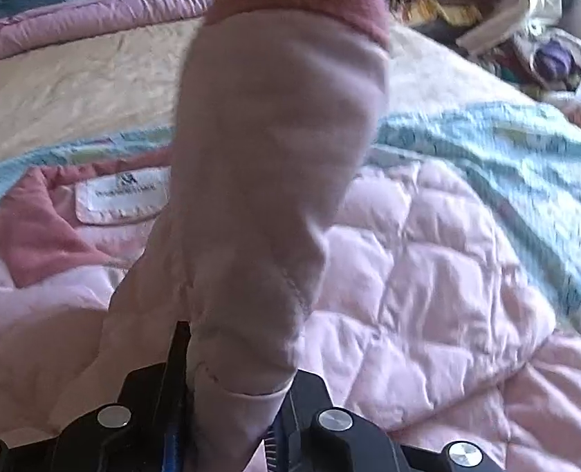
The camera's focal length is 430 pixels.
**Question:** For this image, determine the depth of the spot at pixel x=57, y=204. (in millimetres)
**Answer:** 316 mm

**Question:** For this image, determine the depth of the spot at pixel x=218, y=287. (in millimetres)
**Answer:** 74 mm

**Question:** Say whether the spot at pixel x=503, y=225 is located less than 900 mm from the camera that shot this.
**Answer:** Yes

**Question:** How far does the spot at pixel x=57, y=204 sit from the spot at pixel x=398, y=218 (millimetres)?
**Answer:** 270 mm

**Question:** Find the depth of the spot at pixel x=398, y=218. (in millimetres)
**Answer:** 293 mm

